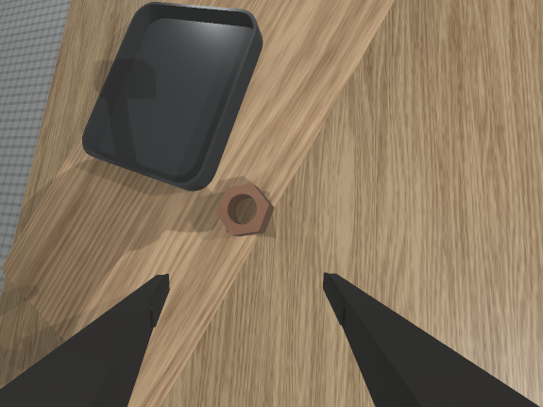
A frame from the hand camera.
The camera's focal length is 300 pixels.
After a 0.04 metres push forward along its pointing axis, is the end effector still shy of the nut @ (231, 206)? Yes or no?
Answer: Yes.
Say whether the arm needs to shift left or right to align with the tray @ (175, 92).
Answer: Left.
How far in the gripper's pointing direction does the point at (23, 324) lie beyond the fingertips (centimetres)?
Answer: 13.5 centimetres.
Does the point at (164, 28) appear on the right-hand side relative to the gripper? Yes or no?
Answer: No.
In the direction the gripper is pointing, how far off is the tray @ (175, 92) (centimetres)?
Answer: 18.6 centimetres.
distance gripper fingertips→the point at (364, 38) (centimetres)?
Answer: 23.0 centimetres.
